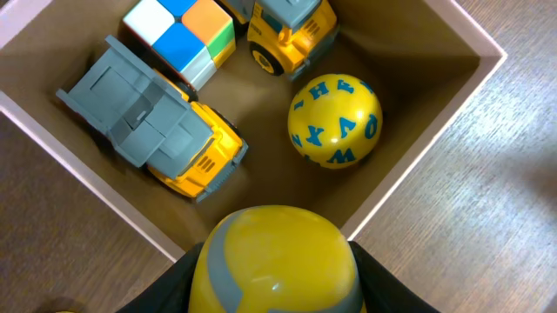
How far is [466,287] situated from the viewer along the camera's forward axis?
0.248 metres

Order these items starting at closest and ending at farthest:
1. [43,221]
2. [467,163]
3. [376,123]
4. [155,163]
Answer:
[155,163] < [376,123] < [43,221] < [467,163]

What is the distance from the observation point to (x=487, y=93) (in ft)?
0.831

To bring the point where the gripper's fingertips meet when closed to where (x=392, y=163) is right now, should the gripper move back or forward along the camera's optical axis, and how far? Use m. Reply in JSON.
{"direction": "forward", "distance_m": 0.055}

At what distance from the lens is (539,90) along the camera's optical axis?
25.8 cm

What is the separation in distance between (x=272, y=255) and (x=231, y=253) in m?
0.011

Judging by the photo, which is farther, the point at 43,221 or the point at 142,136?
the point at 43,221

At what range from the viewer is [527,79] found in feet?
0.842

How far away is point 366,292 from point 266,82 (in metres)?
0.191

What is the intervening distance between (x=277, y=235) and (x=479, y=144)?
0.834ft

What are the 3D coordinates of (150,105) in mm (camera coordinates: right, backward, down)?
(-70, -154, -28)

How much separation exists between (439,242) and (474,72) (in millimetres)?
163

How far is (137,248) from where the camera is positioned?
224 mm

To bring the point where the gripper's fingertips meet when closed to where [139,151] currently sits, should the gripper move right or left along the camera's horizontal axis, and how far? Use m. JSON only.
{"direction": "left", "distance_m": 0.073}

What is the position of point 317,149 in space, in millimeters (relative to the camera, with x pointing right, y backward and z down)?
(25, -184, -5)

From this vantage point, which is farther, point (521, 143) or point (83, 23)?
point (521, 143)

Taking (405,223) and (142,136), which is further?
(405,223)

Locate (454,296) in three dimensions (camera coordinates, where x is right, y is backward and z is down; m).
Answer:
(0.155, -0.247, 0.124)

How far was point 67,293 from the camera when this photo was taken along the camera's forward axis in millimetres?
220

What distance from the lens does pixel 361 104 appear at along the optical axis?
17.5 centimetres

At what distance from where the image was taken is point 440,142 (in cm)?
24.9

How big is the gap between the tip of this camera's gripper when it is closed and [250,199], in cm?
13.7

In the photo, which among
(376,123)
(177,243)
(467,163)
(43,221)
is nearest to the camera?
(177,243)

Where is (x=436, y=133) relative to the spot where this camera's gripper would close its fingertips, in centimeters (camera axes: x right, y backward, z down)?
(8.0, -4.6, -4.6)

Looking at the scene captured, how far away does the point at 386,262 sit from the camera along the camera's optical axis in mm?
243

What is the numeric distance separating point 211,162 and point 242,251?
116 mm

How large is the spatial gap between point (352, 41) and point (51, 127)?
206 mm
